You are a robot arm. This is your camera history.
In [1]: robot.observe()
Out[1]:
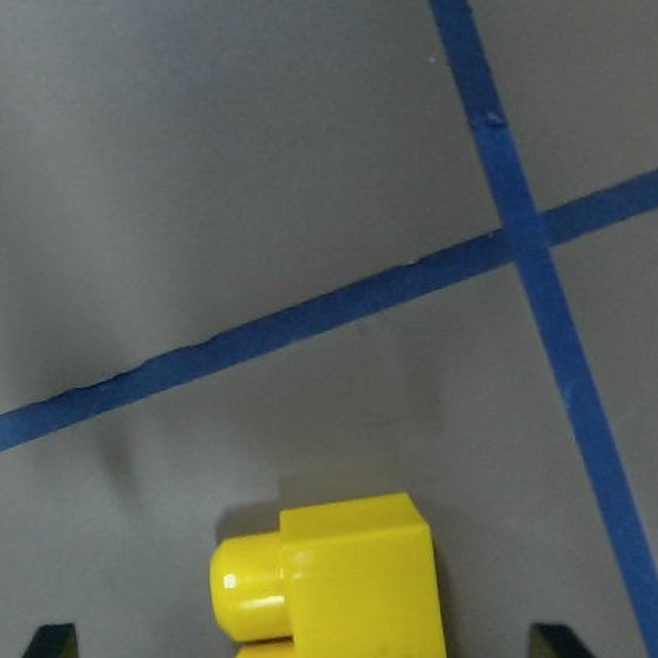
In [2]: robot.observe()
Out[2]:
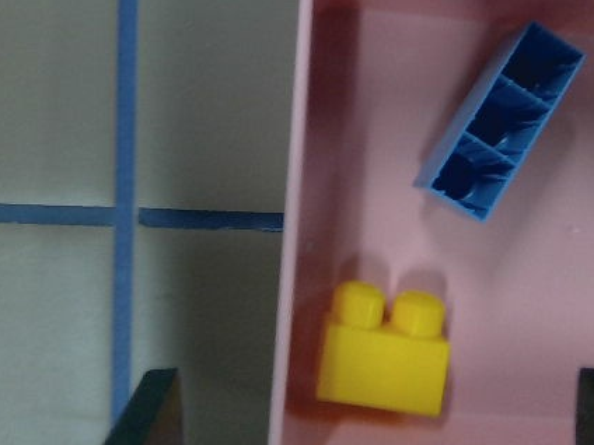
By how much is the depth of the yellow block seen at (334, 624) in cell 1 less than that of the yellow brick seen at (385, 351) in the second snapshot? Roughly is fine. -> 13 centimeters.
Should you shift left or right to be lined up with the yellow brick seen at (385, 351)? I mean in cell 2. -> Right.
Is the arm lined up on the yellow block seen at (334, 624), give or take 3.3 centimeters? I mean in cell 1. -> Yep.
